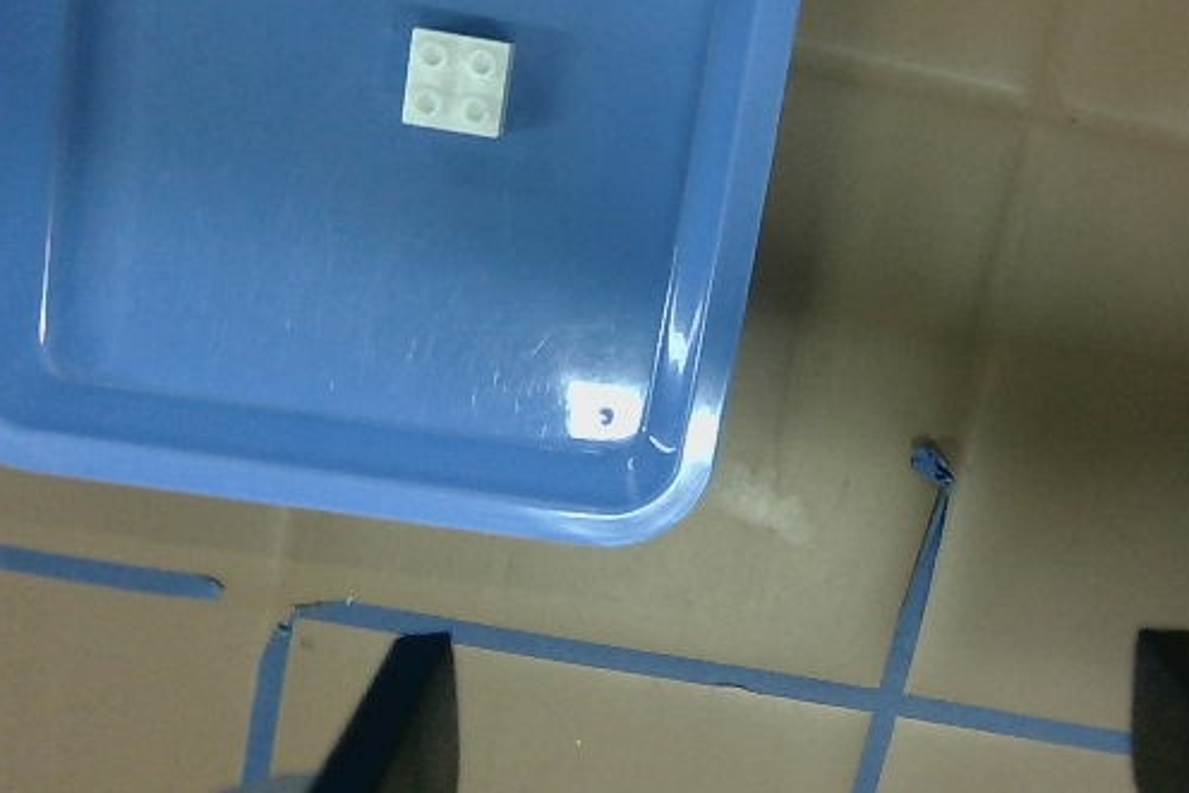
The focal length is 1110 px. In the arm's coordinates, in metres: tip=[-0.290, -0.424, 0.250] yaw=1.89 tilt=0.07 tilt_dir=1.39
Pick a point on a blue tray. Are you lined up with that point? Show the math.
Blue tray: pixel (236, 283)
Where the gripper would land: (711, 316)
Offset right in the image ≈ -0.168 m
Offset up in the image ≈ 0.011 m
Image right, in the arm's axes = (cos(yaw), sin(yaw)) = (cos(1.89), sin(1.89)) = (-0.314, 0.949)
Image up, in the arm's axes = (-sin(yaw), cos(yaw)) = (-0.949, -0.314)
Move = offset right × image right + offset up × image up = -0.168 × (-0.314, 0.949) + 0.011 × (-0.949, -0.314) = (0.042, -0.163) m
Target = tip + move = (-0.290, -0.424) + (0.042, -0.163) = (-0.248, -0.587) m
Distance to move = √(0.042² + (-0.163)²) = 0.168 m
Lined up (within 0.02 m)? 0.168 ≥ 0.02, so no
